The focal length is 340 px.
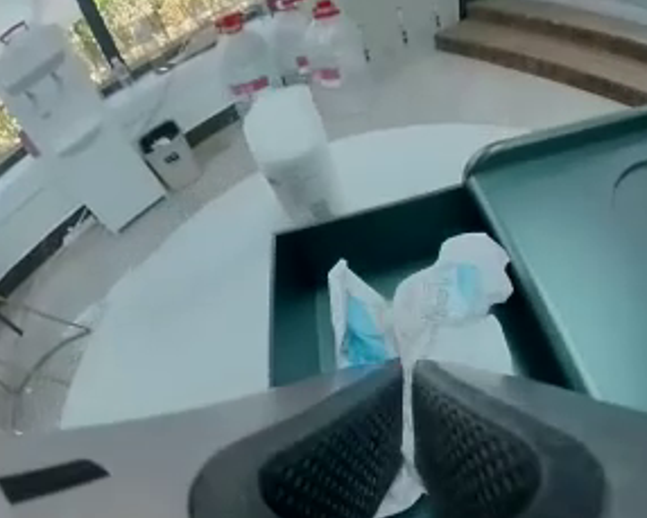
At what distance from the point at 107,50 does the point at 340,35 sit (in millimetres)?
1657

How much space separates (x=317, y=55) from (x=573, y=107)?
163.6cm

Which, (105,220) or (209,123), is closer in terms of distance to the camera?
(105,220)

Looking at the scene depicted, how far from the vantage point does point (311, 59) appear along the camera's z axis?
1.942 meters

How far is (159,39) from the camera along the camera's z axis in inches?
86.51

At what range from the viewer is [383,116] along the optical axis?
2.044 meters

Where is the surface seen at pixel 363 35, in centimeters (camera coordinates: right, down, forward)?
(21.4, -151.3, 201.5)

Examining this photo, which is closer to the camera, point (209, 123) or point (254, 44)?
point (254, 44)

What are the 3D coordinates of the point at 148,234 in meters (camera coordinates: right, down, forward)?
(-1.040, -0.119, 2.017)

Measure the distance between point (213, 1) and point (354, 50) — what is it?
4.324 ft

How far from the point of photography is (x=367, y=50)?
83.33 inches

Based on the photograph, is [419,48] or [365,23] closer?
[365,23]

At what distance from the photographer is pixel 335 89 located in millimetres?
2001

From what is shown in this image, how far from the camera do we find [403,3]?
200.2 cm

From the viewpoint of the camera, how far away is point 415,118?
1.947m

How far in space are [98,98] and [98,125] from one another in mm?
141

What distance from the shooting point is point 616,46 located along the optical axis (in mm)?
1477

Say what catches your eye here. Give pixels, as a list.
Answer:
- box wall (295, 286)
- packet (415, 286)
